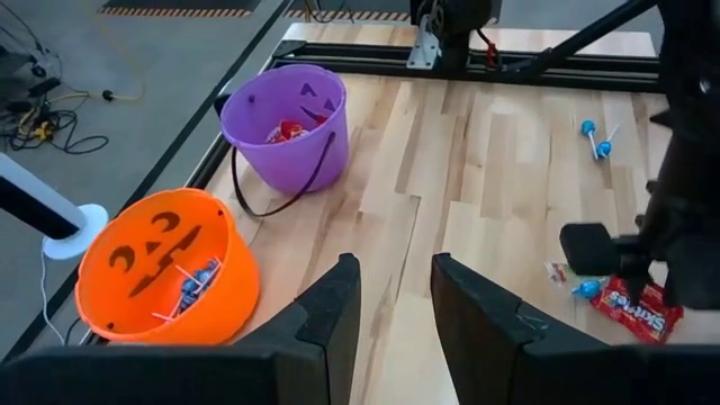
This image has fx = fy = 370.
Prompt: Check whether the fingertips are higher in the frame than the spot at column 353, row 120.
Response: no

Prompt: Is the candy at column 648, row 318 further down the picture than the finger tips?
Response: yes

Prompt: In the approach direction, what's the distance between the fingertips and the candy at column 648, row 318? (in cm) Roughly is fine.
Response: 24 centimeters

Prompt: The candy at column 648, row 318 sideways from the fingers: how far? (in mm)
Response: 308 millimeters to the right

